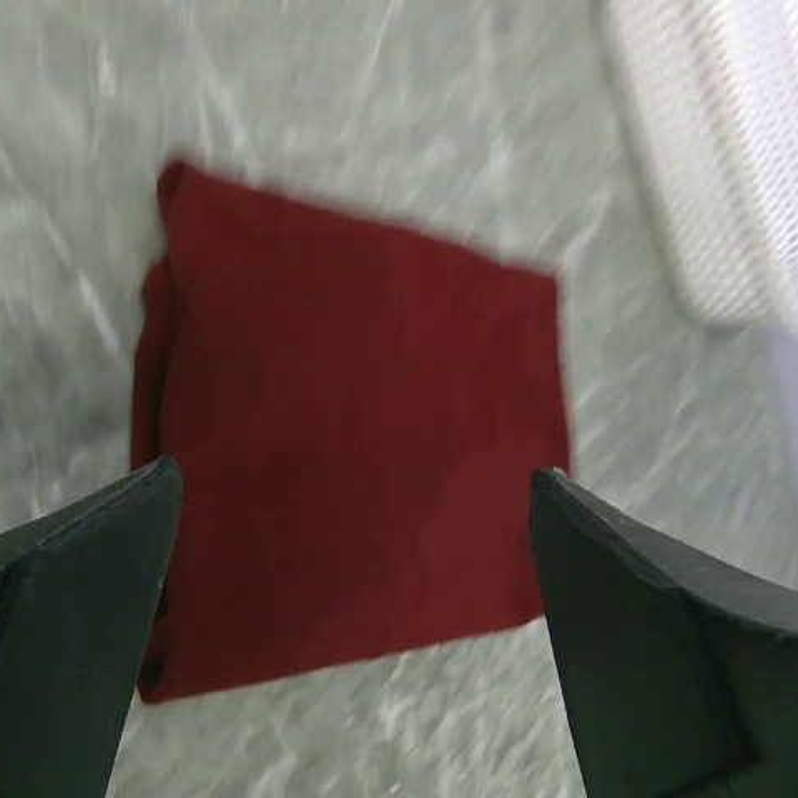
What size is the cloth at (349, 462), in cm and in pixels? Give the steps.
Physical size ~ 21.7 cm
Edge pixels: (341, 214), (357, 659)
Size in pixels = sqrt((357 - 341)**2 + (659 - 214)**2) = 445 px
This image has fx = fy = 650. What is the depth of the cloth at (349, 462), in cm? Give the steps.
Distance = focal length * physical size / size in pixels = 650 * 21.7 / 445 = 31.7 cm
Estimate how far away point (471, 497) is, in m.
0.353
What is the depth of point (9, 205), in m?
0.234
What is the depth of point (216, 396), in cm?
27.4
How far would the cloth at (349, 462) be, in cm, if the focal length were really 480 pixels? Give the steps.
Distance = focal length * physical size / size in pixels = 480 * 21.7 / 445 = 23.4 cm
